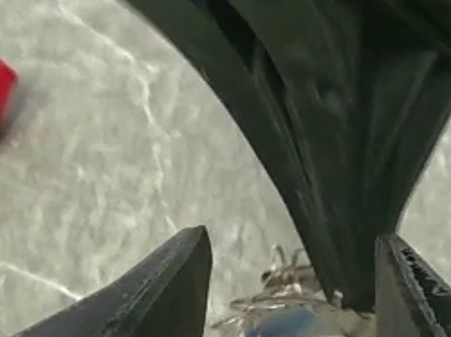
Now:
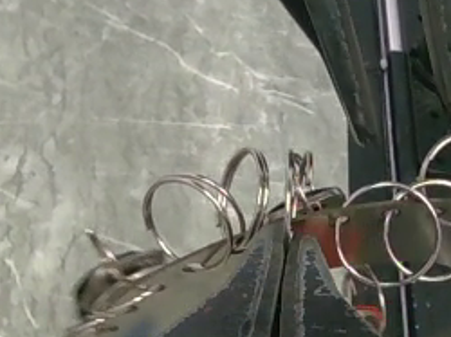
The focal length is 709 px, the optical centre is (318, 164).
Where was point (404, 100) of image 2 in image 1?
out of view
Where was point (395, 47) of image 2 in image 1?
out of view
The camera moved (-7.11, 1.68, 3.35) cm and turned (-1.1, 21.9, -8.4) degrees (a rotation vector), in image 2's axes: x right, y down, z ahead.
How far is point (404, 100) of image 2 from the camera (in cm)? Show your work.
Same point in image 1: out of view, so can't triangulate
Depth by eye ≈ 50.7 cm
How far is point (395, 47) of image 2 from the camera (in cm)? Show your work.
Same point in image 1: out of view, so can't triangulate
Depth by eye ≈ 54.2 cm
